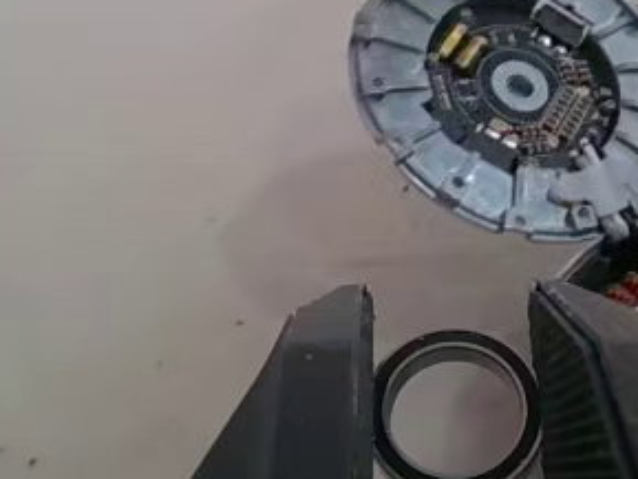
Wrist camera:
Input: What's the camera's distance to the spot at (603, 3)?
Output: about 195 millimetres
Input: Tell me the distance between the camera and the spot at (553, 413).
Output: about 84 millimetres
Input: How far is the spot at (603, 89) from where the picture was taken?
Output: about 187 millimetres
